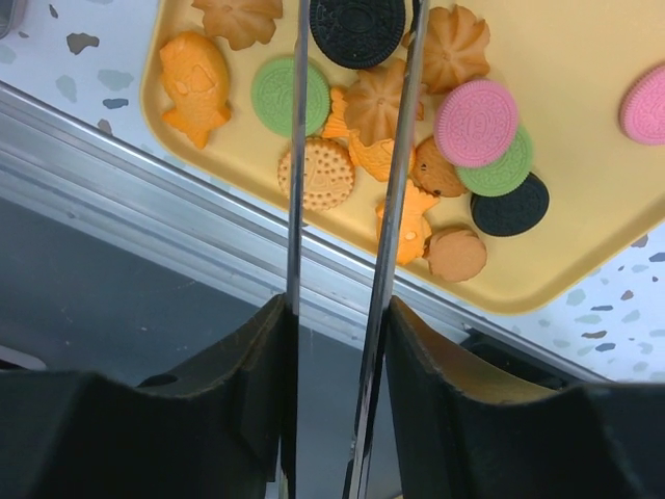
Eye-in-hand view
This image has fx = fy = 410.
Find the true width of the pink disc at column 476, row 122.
1.8 inches.
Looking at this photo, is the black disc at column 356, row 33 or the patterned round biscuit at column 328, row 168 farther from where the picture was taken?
The patterned round biscuit.
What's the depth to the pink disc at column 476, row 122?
8.3 inches.
